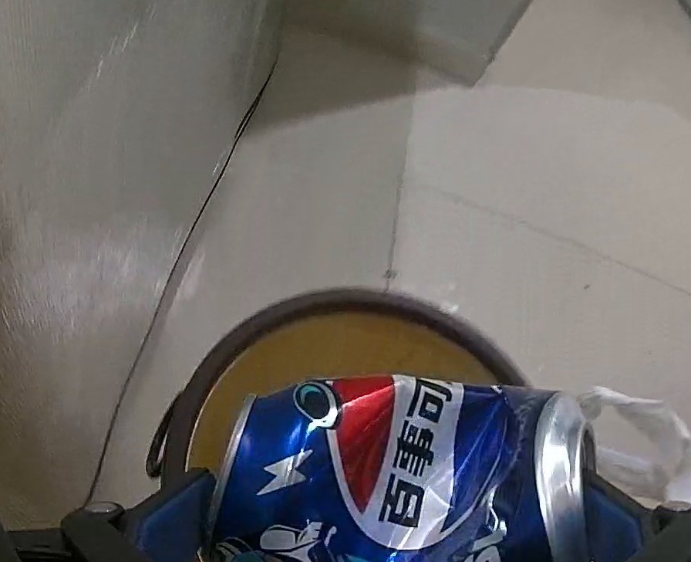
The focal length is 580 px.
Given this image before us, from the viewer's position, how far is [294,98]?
2.734 feet

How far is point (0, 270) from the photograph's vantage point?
0.205 meters

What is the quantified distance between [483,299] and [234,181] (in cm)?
35.8

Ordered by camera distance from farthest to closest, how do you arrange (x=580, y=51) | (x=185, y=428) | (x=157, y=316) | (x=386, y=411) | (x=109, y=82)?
(x=580, y=51)
(x=157, y=316)
(x=185, y=428)
(x=109, y=82)
(x=386, y=411)

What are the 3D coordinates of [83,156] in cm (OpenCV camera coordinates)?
(-13.1, -6.4, 26.4)

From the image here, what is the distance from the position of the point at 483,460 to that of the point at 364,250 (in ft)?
2.009

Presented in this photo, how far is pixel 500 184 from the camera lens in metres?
0.876

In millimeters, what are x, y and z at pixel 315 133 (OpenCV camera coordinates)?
(-45, -211, 805)

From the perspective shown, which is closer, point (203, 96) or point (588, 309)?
point (203, 96)

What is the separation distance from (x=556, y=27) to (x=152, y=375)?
1.255 meters

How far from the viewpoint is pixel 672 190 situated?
3.515ft

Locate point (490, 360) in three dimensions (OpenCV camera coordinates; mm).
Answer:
(97, 52, 376)

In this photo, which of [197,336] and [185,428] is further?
[197,336]

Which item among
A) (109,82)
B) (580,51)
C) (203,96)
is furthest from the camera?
(580,51)

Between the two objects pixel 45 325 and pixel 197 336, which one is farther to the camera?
pixel 197 336

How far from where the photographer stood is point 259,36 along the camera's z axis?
641mm

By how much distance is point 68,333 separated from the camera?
319 millimetres

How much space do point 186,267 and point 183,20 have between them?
1.113 feet

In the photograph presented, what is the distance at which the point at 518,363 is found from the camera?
0.710 metres

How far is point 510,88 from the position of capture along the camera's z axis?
1.042 meters

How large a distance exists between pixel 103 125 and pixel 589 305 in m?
0.731

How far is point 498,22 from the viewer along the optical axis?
89.7cm

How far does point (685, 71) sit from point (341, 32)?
122.8 cm
